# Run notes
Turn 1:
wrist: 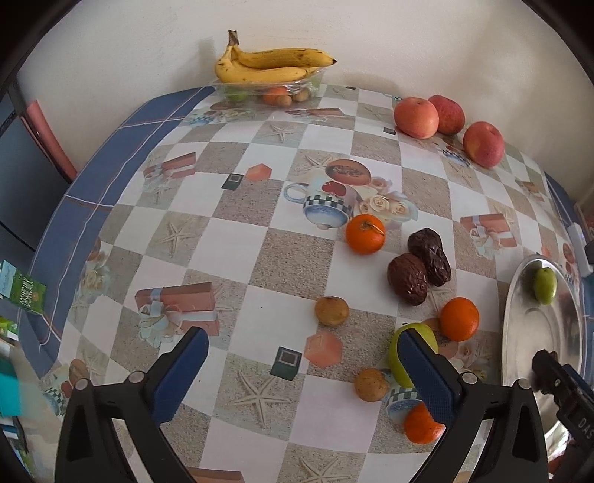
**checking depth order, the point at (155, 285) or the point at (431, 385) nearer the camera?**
The point at (431, 385)

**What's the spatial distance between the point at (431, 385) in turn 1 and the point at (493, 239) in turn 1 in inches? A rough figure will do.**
10 inches

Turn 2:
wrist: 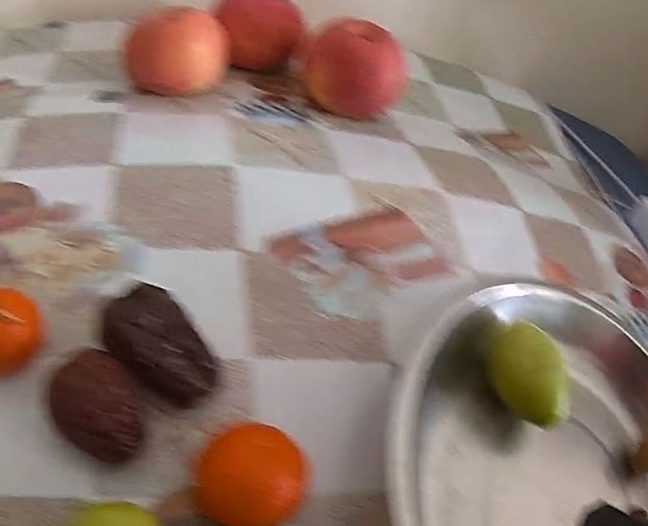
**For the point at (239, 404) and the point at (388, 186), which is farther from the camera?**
The point at (388, 186)

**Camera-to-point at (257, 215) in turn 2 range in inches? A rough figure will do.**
11 inches

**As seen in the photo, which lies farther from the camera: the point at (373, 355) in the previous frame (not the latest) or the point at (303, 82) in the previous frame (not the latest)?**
The point at (303, 82) in the previous frame (not the latest)

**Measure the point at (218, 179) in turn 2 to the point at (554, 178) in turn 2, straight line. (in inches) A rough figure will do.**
12 inches

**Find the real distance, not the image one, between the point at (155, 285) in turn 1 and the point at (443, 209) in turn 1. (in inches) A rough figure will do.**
13 inches

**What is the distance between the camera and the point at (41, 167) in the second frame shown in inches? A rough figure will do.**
10 inches

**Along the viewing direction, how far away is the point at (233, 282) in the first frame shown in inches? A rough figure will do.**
8 inches

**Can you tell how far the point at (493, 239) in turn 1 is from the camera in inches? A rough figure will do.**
8 inches

